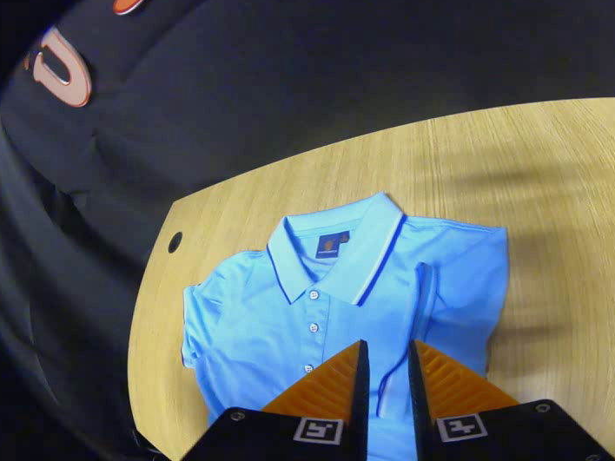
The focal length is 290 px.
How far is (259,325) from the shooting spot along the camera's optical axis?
11.63 inches

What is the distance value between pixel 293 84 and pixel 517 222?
29.0 centimetres

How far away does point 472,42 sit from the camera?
0.580 ft

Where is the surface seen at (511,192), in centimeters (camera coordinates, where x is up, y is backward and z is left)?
(3.9, -20.0, -17.9)

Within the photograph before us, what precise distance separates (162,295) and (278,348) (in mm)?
318

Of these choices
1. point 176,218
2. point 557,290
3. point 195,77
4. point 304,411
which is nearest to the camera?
point 304,411

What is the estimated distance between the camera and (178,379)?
33.9cm

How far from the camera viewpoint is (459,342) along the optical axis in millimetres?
168

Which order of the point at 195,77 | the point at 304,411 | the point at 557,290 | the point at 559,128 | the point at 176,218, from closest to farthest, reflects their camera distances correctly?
the point at 304,411, the point at 557,290, the point at 559,128, the point at 195,77, the point at 176,218

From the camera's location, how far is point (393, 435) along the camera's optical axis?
0.494ft

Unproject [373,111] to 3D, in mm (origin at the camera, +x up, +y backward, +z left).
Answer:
(167, -311, -74)

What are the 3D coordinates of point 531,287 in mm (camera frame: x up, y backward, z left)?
(-51, -154, -162)

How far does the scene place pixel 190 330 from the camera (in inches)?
14.35

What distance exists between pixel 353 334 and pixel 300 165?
282mm

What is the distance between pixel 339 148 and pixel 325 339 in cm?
28.0

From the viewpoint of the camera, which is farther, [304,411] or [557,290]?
[557,290]

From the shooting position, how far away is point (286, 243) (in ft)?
1.04

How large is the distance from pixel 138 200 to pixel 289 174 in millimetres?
360

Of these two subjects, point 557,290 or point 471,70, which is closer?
point 557,290

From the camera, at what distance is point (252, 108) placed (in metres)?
0.34

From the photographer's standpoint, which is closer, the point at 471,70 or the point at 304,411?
the point at 304,411

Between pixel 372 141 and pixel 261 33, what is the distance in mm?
212

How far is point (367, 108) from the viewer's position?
30.7 cm
